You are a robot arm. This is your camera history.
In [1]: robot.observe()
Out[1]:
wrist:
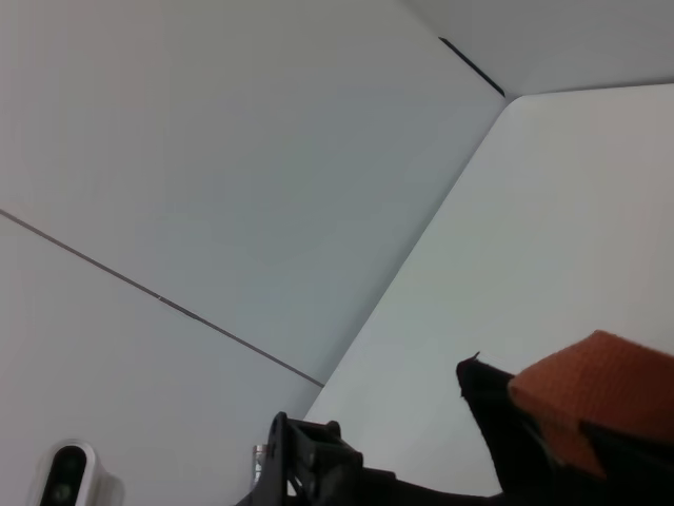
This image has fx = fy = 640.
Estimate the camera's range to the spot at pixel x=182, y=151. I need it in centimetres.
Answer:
Maybe 65.5 cm.
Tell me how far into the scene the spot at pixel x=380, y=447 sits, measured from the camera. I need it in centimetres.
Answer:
I'd estimate 60.9 cm.
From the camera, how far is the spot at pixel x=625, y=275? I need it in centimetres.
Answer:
The camera is 46.6 cm from the spot at pixel x=625, y=275.
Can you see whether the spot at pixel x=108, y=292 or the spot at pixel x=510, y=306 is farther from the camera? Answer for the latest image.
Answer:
The spot at pixel x=108, y=292 is the farther one.
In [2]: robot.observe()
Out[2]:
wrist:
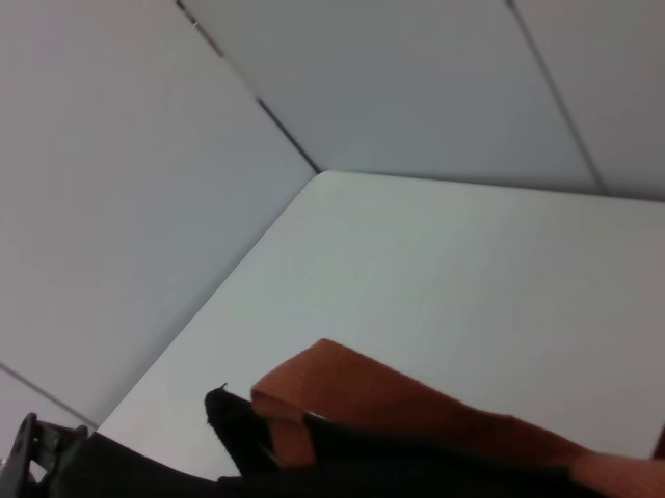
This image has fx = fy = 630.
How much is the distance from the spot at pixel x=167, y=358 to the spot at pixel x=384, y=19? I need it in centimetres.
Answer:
It's about 44.1 cm.
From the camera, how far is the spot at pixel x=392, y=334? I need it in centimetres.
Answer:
That's 51.7 cm.
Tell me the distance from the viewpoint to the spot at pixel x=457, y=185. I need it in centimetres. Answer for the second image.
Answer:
About 60.7 cm.
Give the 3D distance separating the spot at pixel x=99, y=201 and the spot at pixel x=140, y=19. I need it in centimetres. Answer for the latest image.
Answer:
Straight line: 20.2 cm.
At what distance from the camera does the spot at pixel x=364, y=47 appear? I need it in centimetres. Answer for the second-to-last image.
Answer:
It's 70.2 cm away.
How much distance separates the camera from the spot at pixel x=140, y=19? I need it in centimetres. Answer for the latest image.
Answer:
It's 68.2 cm away.
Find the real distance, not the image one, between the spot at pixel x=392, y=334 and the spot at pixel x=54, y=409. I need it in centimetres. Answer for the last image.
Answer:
They're about 42.2 cm apart.
